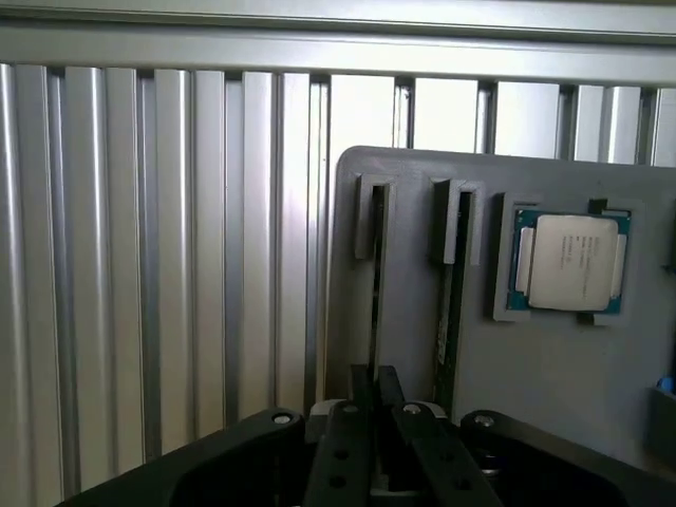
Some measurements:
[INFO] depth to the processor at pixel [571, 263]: 181 mm
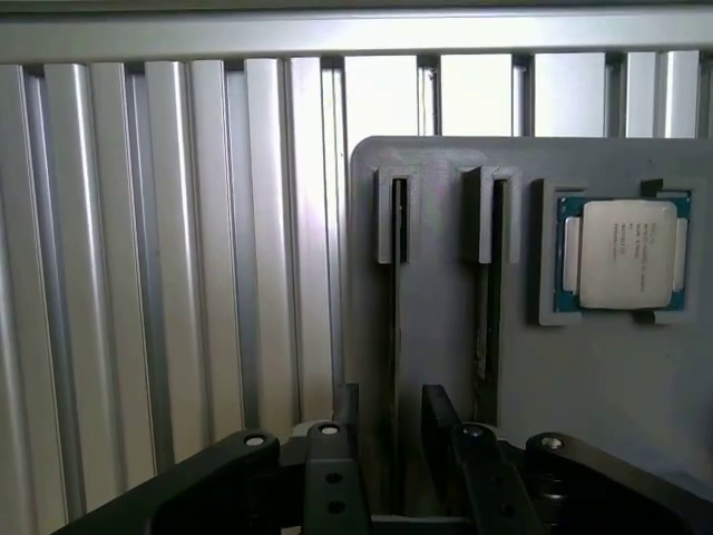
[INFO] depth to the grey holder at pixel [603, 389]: 187 mm
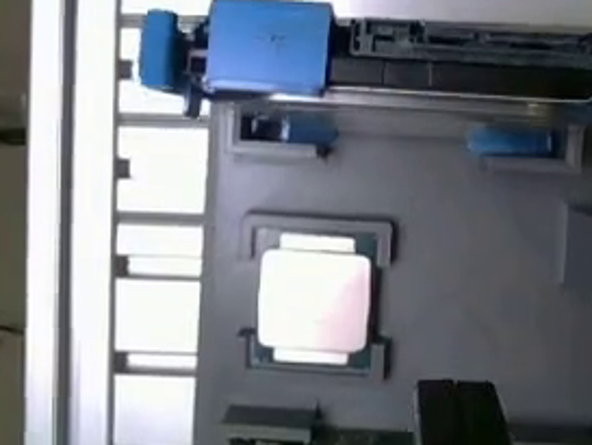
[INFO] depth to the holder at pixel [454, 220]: 334 mm
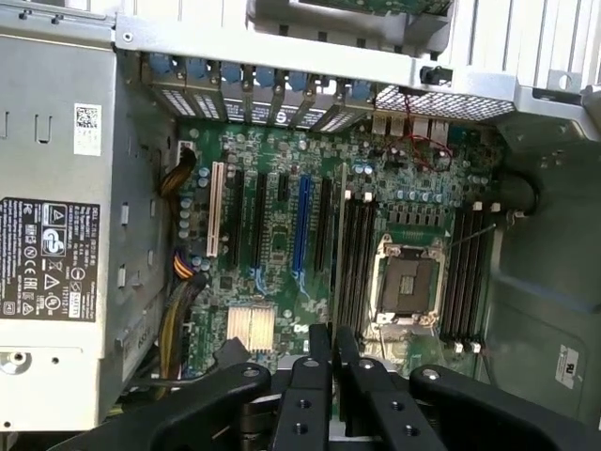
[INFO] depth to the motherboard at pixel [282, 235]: 358 mm
